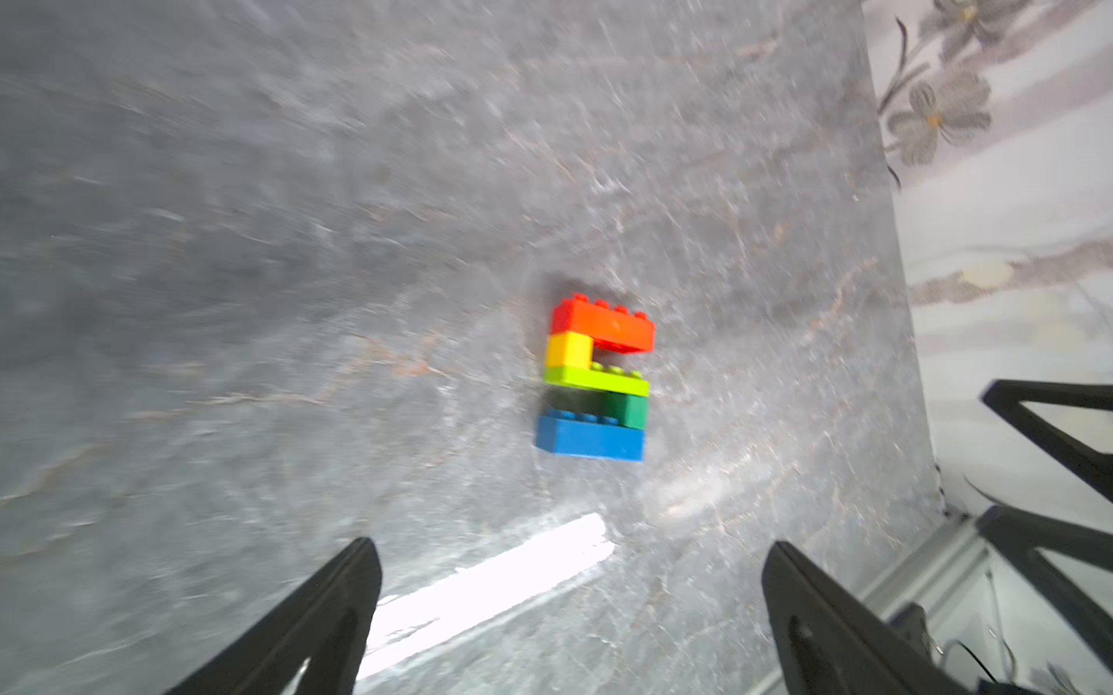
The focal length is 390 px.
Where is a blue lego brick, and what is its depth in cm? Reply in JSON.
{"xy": [570, 432], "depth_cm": 23.2}
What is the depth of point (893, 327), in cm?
48.4
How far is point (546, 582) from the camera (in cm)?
24.5
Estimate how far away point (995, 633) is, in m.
0.527
